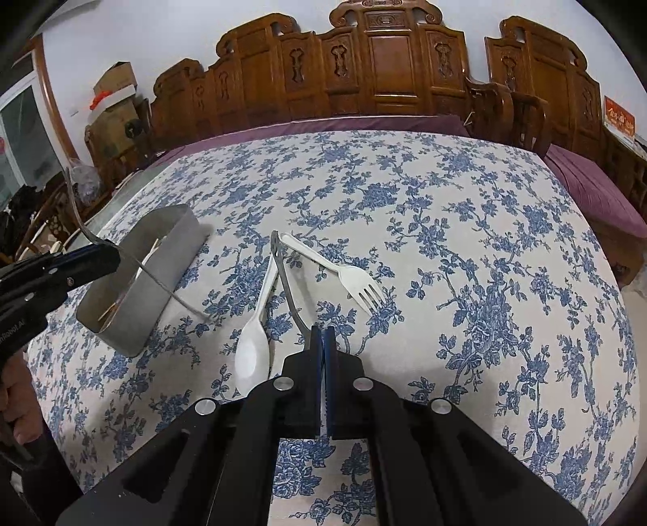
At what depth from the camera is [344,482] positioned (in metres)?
0.121

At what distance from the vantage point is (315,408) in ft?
0.235

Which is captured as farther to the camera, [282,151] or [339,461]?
[282,151]

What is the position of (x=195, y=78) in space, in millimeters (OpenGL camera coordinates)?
(-822, 1258, -1084)

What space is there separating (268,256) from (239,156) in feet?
1.297

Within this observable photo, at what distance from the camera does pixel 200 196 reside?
42.5cm

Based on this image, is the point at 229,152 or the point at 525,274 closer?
the point at 525,274

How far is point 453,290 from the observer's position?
20.3cm

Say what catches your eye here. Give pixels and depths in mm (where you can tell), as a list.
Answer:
- purple cushion [598,194]
- white plastic spoon [252,352]: 181 mm
- blue floral cloth [465,243]: 235 mm
- white plastic fork [356,283]: 204 mm
- box [178,251]: 268 mm

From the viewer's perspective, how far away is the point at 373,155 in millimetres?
401

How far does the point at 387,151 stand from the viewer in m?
0.408

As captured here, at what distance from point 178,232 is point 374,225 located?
0.235 m

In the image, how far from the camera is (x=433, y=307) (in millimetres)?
196

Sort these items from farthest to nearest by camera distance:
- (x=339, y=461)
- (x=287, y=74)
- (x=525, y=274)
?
(x=287, y=74), (x=525, y=274), (x=339, y=461)

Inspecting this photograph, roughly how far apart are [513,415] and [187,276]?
0.362 m

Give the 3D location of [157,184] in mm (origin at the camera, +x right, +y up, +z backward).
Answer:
(-484, 261, -583)

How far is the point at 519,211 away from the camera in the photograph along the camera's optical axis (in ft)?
0.829

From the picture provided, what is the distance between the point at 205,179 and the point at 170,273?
0.323 m
